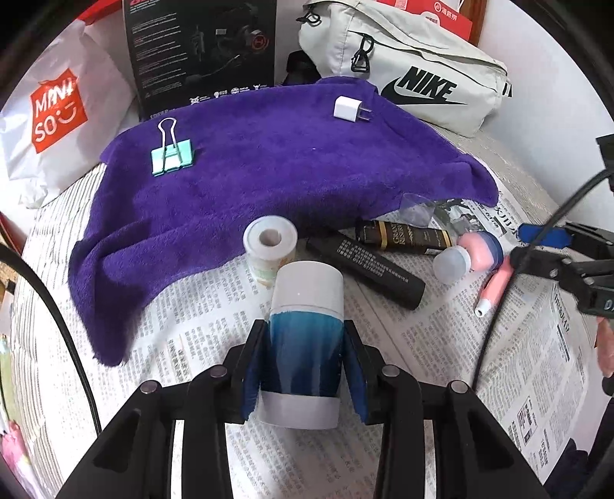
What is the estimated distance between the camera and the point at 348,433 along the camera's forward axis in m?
0.097

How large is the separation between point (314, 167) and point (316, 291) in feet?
0.442

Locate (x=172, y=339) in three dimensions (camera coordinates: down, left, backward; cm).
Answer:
(4.3, 7.8, -11.9)

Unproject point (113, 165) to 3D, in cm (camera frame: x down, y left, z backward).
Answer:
(-9.6, 18.0, -15.4)

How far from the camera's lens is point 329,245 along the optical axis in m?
0.144

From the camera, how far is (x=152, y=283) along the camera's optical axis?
123mm

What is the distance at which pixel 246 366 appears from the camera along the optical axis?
0.076 m

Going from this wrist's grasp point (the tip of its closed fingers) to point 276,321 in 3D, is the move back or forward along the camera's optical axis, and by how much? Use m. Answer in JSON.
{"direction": "back", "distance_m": 0.035}

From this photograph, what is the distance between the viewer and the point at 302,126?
23.4 centimetres

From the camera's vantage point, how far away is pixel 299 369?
82mm

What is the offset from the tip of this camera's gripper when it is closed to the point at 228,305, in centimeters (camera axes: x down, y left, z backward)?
(-1.2, 4.4, -0.2)

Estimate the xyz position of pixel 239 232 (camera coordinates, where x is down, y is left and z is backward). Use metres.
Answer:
(-0.019, 0.036, -0.127)

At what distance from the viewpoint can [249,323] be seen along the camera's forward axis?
0.128m

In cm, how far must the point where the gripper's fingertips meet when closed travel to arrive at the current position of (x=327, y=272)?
4.1

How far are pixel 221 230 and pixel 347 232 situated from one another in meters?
0.087

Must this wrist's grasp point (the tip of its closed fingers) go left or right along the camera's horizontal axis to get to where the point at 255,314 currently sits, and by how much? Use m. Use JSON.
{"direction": "left", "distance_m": 0.027}

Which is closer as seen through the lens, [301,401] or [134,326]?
[301,401]

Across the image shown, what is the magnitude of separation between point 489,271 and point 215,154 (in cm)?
27.2

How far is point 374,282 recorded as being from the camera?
5.25 inches

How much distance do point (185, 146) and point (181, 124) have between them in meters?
0.064

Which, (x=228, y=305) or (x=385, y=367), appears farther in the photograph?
(x=228, y=305)

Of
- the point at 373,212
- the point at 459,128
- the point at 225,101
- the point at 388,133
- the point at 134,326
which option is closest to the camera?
the point at 134,326

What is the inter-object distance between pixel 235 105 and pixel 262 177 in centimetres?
13.4

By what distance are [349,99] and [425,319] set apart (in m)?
0.259

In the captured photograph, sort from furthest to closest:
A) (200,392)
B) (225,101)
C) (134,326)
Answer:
1. (225,101)
2. (134,326)
3. (200,392)

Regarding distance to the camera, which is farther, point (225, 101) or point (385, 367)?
point (225, 101)

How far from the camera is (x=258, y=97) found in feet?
0.752
